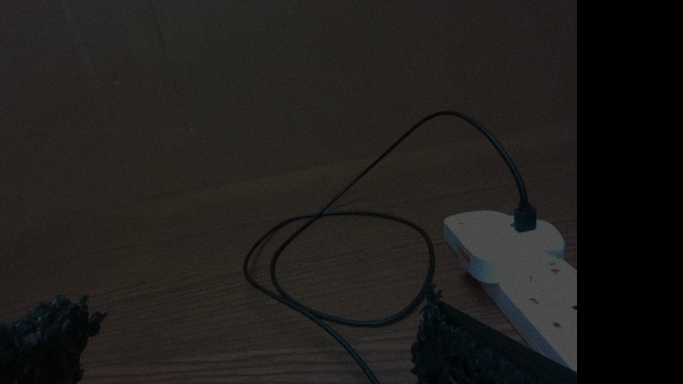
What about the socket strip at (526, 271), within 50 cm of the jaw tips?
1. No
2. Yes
2

